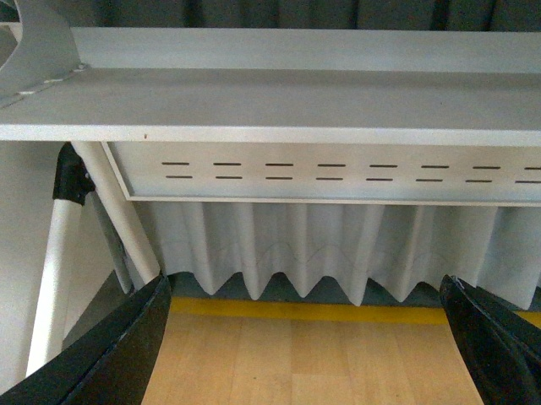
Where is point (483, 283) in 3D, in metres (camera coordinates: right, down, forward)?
(0.438, 0.158, 0.689)

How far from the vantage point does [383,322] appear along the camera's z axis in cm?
78.5

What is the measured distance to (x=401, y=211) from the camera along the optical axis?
0.72 meters

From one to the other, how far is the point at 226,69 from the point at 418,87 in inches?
11.58

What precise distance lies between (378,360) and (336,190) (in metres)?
0.38

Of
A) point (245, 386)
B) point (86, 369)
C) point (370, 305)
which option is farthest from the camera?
point (370, 305)

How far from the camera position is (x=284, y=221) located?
2.413ft

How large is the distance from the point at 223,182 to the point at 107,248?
13.42 inches

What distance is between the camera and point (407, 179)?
0.57 metres

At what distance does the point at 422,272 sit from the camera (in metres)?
0.77

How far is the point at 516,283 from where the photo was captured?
26.15 inches

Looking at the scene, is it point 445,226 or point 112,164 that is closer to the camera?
point 112,164

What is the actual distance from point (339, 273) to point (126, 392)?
74.1 cm

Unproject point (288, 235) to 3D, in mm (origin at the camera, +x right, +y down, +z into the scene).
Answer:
(40, 62, 741)

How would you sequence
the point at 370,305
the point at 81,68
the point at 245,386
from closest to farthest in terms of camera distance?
the point at 81,68, the point at 245,386, the point at 370,305

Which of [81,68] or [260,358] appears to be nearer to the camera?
[81,68]

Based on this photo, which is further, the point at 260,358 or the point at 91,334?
the point at 260,358

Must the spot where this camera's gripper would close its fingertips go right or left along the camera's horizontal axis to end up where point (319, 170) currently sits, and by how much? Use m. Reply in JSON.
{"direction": "right", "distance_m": 0.074}

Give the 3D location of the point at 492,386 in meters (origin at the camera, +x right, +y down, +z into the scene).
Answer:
(0.052, 0.042, 0.079)

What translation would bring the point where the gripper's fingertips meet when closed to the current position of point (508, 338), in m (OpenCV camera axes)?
(0.043, 0.007, -0.029)

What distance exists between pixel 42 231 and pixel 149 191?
0.20 metres

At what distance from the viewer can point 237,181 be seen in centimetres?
58.5

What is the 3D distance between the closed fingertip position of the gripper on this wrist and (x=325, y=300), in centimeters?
77.4

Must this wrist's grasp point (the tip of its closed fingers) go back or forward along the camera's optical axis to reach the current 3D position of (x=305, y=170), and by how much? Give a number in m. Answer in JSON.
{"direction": "forward", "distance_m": 0.465}

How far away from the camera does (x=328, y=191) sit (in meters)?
0.59

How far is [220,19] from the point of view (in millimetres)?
525

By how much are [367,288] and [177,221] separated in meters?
0.49
